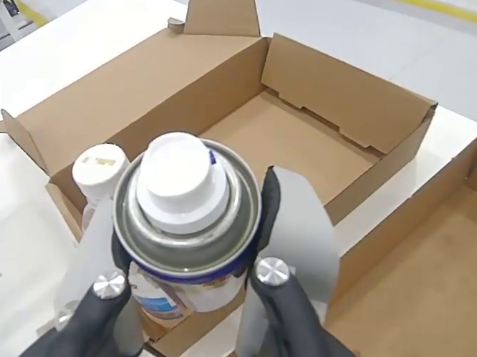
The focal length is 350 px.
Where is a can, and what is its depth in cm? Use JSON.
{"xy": [188, 204], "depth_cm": 8.9}
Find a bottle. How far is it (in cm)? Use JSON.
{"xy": [102, 164], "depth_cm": 18.0}
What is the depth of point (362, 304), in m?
0.278
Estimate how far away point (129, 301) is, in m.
0.090
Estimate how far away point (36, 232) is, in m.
0.314
